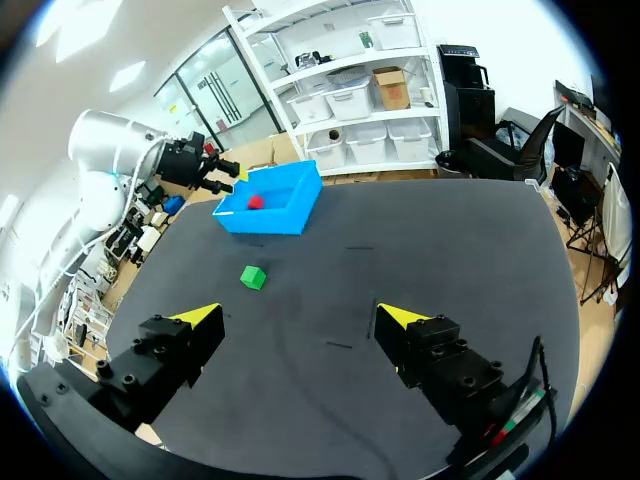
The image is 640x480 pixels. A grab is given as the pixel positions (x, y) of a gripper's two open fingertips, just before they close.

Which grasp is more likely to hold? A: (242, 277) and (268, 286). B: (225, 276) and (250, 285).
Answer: A

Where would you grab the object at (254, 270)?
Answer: [[240, 290], [272, 269]]

